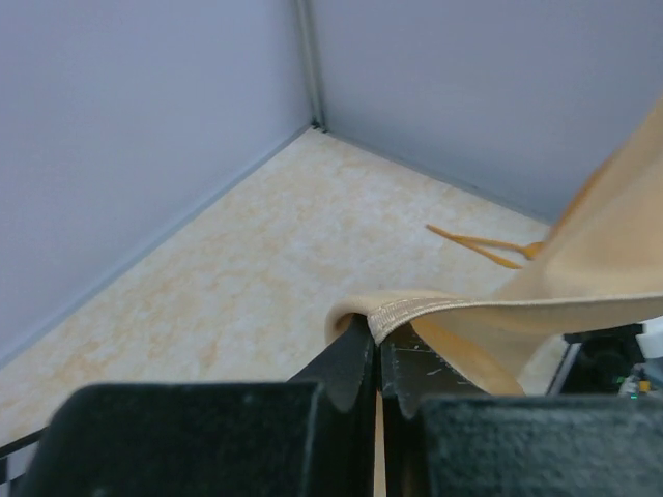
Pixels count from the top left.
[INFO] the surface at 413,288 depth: 29 inches.
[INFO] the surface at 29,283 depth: 30 inches.
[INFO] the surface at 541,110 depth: 29 inches.
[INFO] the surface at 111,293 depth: 32 inches.
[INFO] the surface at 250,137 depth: 39 inches.
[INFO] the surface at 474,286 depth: 29 inches.
